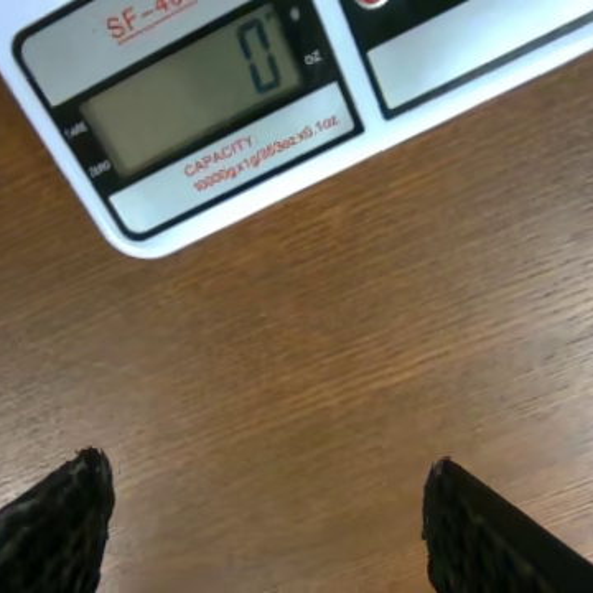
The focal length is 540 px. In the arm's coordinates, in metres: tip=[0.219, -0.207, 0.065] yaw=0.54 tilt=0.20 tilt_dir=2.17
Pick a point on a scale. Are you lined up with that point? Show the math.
Scale: at (246, 99)
Where the gripper would land: (277, 345)
Offset right in the picture ≈ -0.009 m
Offset up in the picture ≈ 0.071 m
Picture right, in the arm's axes = (cos(yaw), sin(yaw)) = (cos(0.54), sin(0.54)) = (0.858, 0.514)
Picture up, in the arm's axes = (-sin(yaw), cos(yaw)) = (-0.514, 0.858)
Move = offset right × picture right + offset up × picture up = -0.009 × (0.858, 0.514) + 0.071 × (-0.514, 0.858) = (-0.044, 0.056) m
Target = tip + move = (0.219, -0.207) + (-0.044, 0.056) = (0.175, -0.151) m
Length of the move = √((-0.044)² + 0.056²) = 0.071 m
Lined up (within 0.02 m)? 0.071 ≥ 0.02, so no
